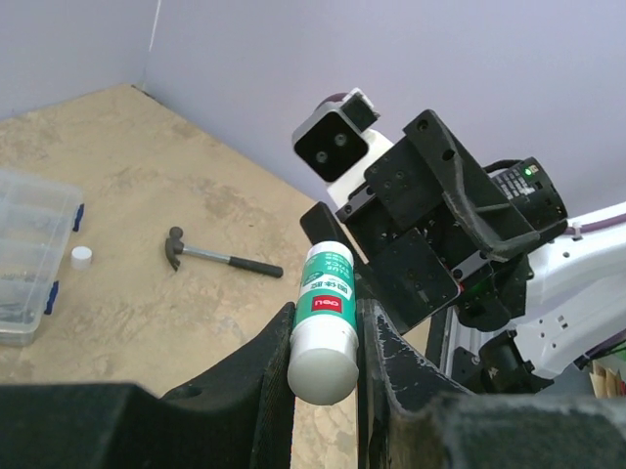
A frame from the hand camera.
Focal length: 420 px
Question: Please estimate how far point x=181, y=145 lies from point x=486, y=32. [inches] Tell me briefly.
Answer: About 21.1 inches apart.

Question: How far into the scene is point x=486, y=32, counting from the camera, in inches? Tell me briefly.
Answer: 23.8 inches.

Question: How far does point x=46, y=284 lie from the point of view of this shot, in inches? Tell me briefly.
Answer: About 17.4 inches from the camera.

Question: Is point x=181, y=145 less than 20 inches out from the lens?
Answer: No.

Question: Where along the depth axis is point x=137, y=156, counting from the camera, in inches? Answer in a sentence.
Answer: The depth is 27.4 inches.

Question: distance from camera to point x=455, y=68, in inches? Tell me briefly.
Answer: Approximately 25.4 inches.

